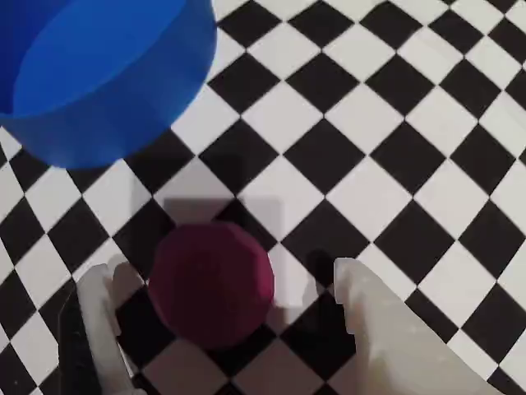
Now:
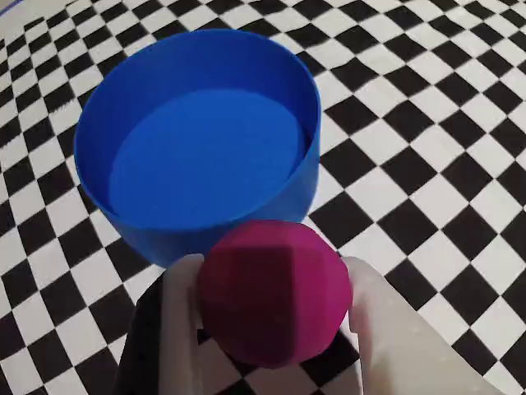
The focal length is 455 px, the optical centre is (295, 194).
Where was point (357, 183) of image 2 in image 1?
[261, 44]
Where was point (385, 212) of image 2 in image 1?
[295, 71]
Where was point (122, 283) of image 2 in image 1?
[24, 194]
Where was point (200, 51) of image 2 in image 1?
out of view
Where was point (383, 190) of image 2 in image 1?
[291, 48]
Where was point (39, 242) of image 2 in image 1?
out of view
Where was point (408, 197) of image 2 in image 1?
[321, 52]
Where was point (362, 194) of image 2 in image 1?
[267, 55]
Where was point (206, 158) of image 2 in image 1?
[102, 49]
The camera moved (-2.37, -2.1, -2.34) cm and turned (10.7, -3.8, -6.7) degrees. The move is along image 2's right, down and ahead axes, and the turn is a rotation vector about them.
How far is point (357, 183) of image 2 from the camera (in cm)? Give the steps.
Match in image 1: (261, 44)
Lens distortion: too large to triangulate
Depth by eye: about 19.4 cm
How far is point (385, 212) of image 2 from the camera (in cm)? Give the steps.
Match in image 1: (295, 71)
Lens distortion: small
Corrected for the turn = (295, 71) rotated by (-10.7, 3.8, 6.7) degrees = (334, 161)
Parallax in x = 334 - 385 = -51 px
Pixels from centre = 334 - 295 = 39 px
Depth = (focal length * move right - pixels from centre * move ahead) / parallax = (455 * (-2.37) - 39 * (-2.34)) / (-51) = (-1078.35 - (-91.26)) / (-51) = -987.09 / (-51) = 19.4 cm
